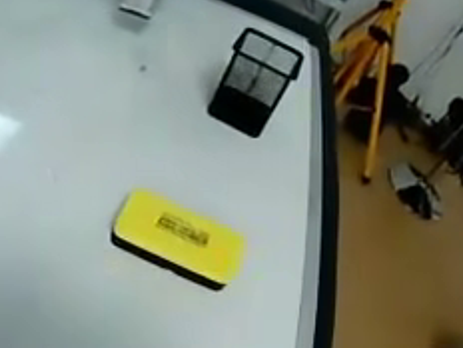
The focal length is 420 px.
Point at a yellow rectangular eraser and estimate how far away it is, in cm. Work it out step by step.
Position in the image: (156, 229)
Edge pixels: (121, 213), (239, 267)
Span in pixels = √((239 - 121)² + (267 - 213)²) = 130 px
Actual span ≈ 11.0 cm
Depth = focal length · actual span / span in pixels = 420 · 11.0 / 130 = 35.5 cm
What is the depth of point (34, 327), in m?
0.291
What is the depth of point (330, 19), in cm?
215.7
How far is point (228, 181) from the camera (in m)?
0.448
